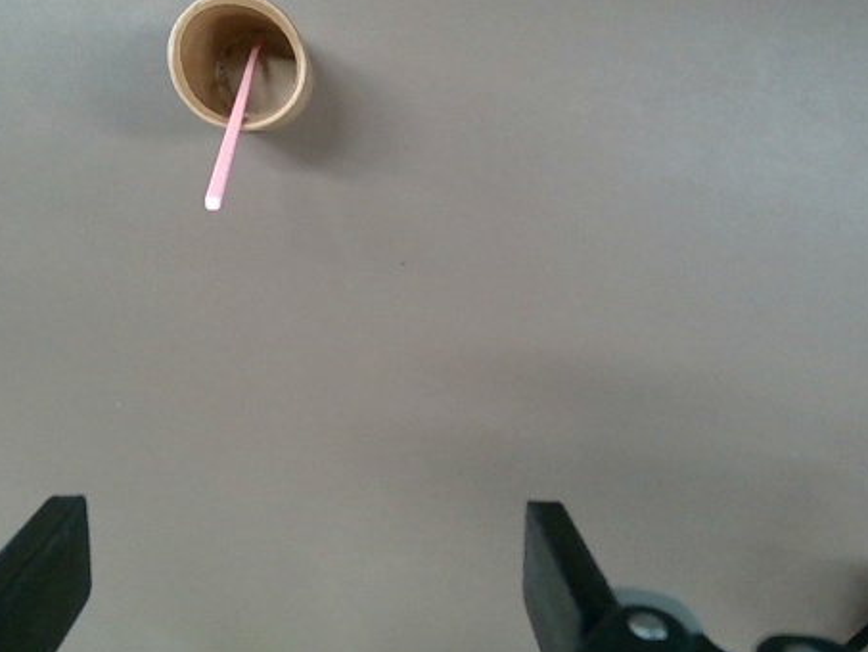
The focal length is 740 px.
[request] Hey, if someone wanted to slide the pink stick at [219, 186] so it lines up with the gripper, would they push it right or left in the photo?
[reply] right
[request] Which horizontal direction in the frame should the gripper slide to get away from the tan cup at [215, 33]?
[reply] right
[request] Should the gripper move down or up in the image to line up with the pink stick at [219, 186]?
[reply] up
[request] To head to the tan cup at [215, 33], should the pink stick at [219, 186] move down or up in the image?
[reply] up
